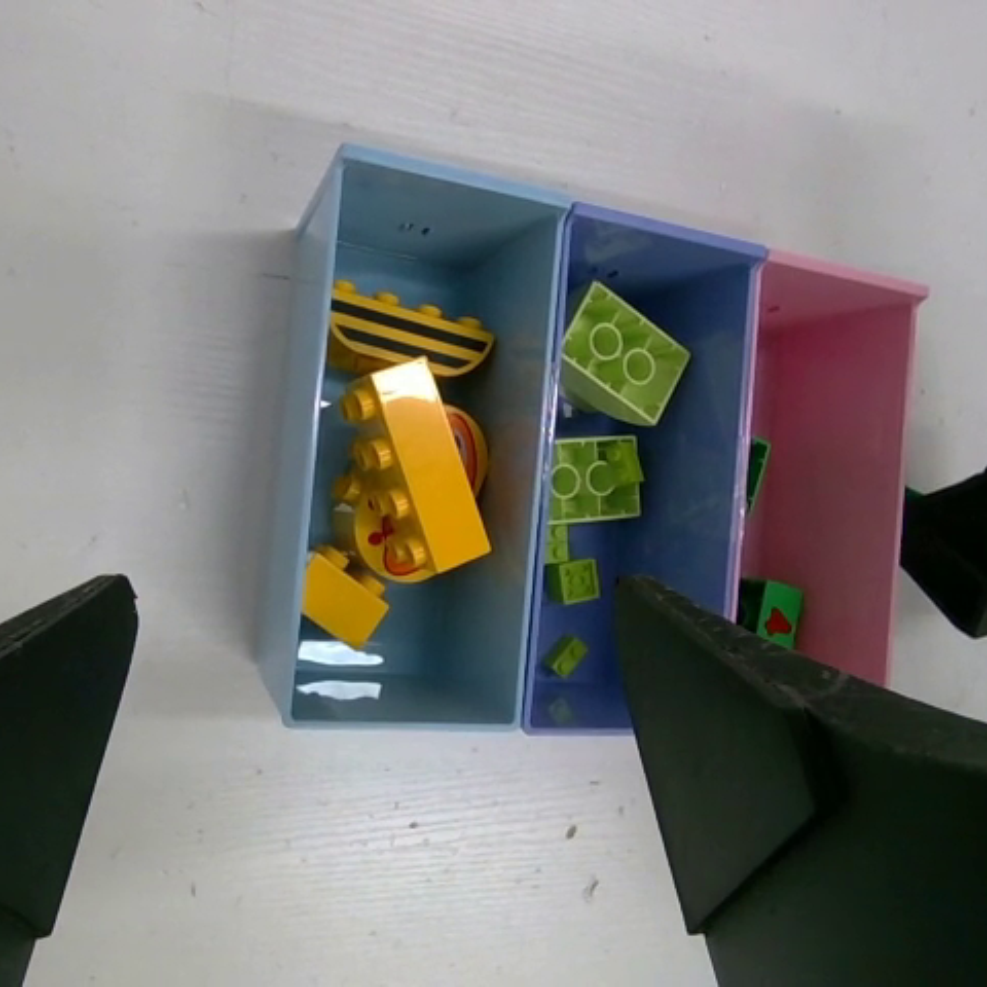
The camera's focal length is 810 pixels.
Where should a robot be, right or left of the periwinkle bin at x=691, y=278, to pull it away from the side edge of the picture it's nearest?
(a) left (b) right
Answer: a
Assuming grippers parked at each side edge of the image and the closer one picks things up, will the right gripper pick up the periwinkle bin at x=691, y=278?
(a) yes (b) no
Answer: a
